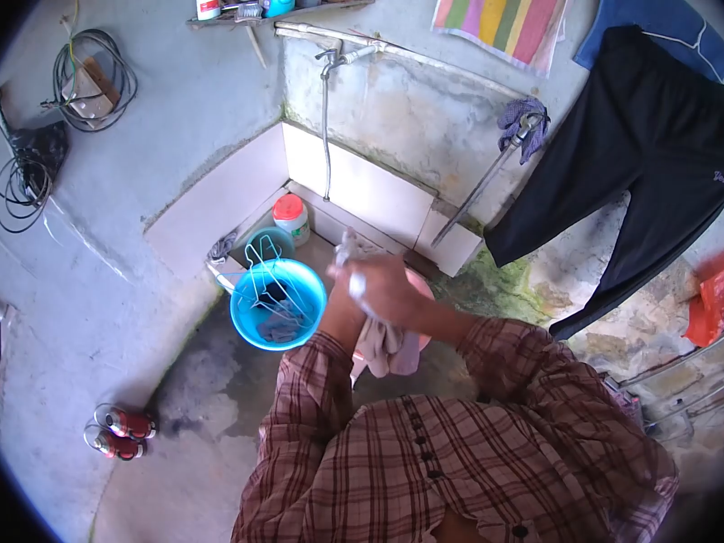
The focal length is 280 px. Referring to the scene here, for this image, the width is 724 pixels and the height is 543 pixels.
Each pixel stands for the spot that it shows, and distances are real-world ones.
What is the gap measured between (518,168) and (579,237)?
326mm

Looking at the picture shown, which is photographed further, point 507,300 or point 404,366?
point 507,300

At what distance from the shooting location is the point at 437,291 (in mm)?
1488

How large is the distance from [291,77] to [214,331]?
1.35m

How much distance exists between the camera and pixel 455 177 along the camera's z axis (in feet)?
3.02

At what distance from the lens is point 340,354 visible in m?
0.36

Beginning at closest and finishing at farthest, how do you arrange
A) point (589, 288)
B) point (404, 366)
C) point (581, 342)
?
1. point (404, 366)
2. point (589, 288)
3. point (581, 342)

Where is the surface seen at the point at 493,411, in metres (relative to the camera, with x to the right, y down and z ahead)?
(0.144, 0.161, 0.260)

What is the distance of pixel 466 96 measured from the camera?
2.168 ft

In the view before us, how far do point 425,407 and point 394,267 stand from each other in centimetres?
20.6

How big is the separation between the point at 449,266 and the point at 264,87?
3.805 feet

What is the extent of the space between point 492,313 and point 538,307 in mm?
276

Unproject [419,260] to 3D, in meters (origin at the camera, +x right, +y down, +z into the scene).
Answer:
(0.271, -0.049, 1.303)

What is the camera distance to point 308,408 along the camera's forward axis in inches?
12.77

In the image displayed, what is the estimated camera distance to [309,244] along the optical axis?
1569 mm

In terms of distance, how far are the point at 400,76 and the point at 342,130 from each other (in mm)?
359

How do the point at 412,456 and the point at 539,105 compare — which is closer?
the point at 412,456

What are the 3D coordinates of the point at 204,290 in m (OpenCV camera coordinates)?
(-0.824, 0.110, 1.289)

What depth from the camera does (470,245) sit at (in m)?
1.04

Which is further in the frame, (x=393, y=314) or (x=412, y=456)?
(x=393, y=314)

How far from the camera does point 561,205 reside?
62.8 cm

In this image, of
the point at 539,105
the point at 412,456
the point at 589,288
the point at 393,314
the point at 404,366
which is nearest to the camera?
the point at 412,456

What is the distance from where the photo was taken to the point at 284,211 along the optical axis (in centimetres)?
131.7
